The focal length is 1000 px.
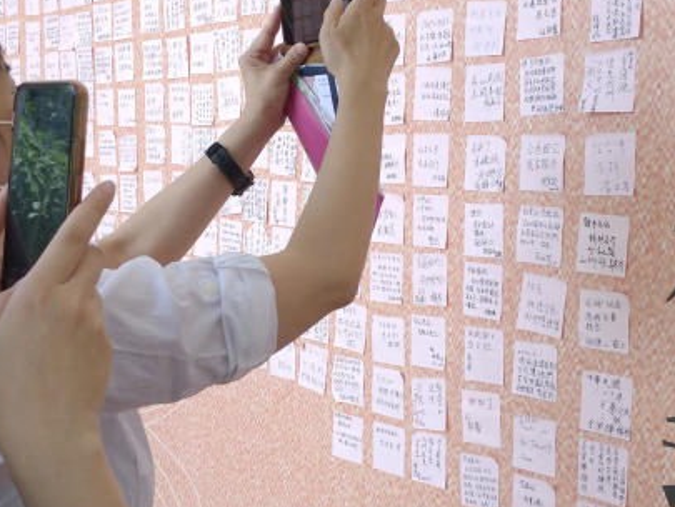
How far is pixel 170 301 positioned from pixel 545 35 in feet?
1.61

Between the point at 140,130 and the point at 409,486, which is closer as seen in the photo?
the point at 409,486

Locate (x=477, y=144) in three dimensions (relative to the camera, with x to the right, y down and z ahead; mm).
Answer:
(160, -126, 1141)

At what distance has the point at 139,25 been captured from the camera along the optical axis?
1.70m

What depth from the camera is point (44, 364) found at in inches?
24.3

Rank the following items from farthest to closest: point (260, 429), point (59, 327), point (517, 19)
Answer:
point (260, 429)
point (517, 19)
point (59, 327)

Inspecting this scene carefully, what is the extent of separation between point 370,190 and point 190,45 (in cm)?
77

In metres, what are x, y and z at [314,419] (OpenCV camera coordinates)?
(-0.03, 0.23, 1.42)

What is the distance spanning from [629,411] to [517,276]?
0.62 ft

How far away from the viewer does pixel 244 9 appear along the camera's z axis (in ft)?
4.81

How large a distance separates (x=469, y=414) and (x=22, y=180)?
24.6 inches

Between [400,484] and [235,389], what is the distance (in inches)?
15.1

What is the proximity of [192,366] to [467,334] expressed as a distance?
0.42 m

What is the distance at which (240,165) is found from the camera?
1.11 meters

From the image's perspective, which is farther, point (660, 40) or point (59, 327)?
point (660, 40)

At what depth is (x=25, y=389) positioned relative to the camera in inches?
24.2

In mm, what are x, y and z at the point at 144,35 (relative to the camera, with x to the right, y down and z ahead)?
(-331, -372, 1693)

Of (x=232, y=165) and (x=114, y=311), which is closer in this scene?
(x=114, y=311)

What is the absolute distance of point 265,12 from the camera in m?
1.42

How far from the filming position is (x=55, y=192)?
75cm

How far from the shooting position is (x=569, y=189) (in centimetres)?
104

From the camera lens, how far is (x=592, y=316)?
1.04 m

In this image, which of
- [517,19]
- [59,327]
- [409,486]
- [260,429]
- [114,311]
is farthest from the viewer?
[260,429]
